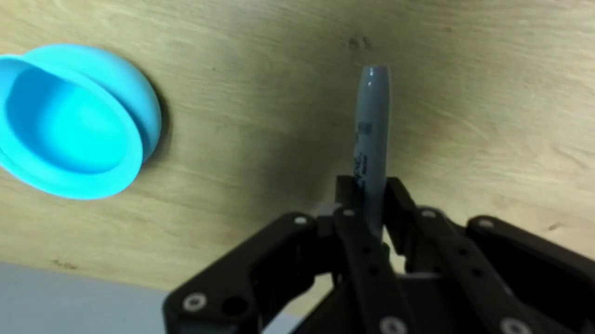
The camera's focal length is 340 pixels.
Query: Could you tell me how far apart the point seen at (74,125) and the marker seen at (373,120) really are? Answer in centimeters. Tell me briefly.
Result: Just about 23.0 cm.
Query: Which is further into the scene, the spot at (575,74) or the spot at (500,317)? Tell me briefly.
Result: The spot at (575,74) is farther.
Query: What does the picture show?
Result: A black gripper holds a grey marker-like object above a wooden surface, with a bright blue rounded cup or bowl at the left.
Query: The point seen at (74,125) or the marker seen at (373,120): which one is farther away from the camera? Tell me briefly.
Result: The point seen at (74,125) is more distant.
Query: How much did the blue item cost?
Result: The photo can't tell me what it cost.
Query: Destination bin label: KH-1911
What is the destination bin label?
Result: The destination bin label is KH-1911.
